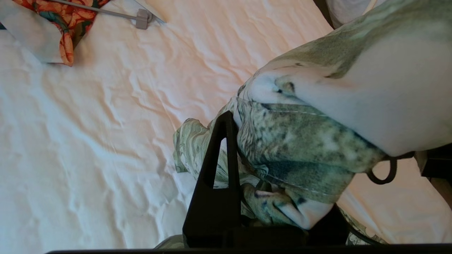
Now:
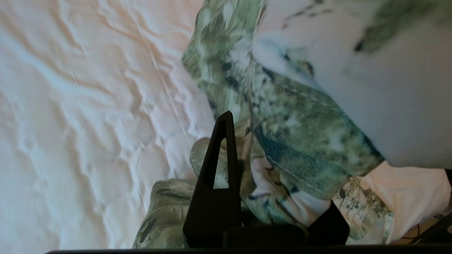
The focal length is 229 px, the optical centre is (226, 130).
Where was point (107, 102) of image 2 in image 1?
[139, 165]
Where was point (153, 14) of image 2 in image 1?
[174, 93]
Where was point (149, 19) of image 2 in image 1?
[171, 97]
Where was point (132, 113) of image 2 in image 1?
[159, 174]
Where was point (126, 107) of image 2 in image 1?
[153, 170]
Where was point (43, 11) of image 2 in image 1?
[93, 98]
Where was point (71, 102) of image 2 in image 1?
[110, 167]
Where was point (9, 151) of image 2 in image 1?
[62, 211]
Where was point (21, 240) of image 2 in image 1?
out of view
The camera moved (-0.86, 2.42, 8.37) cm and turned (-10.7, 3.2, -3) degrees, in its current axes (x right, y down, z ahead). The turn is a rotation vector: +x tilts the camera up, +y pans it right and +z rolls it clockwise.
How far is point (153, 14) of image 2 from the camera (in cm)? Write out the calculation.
In image 1: (174, 93)
Lens distortion: small
Without the rotation = (174, 93) rotated by (10.7, -3.2, 3) degrees = (161, 43)
Parallax in y = 43 − 14 = 29 px
Pixels from centre = 43 − 130 = -87 px
Depth = (focal length × move down − pixels from centre × move ahead) / parallax = (229 × 2.42 − (-87) × 8.37) / 29 = (554.18 − (-728.19)) / 29 = 1282.37 / 29 = 44.2 cm
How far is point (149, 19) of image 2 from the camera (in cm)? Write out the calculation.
In image 1: (171, 97)
Lens distortion: small
Without the rotation = (171, 97) rotated by (10.7, -3.2, 3) degrees = (157, 47)
Parallax in y = 47 − 19 = 28 px
Pixels from centre = 47 − 130 = -83 px
Depth = (focal length × move down − pixels from centre × move ahead) / parallax = (229 × 2.42 − (-83) × 8.37) / 28 = (554.18 − (-694.71)) / 28 = 1248.89 / 28 = 44.6 cm
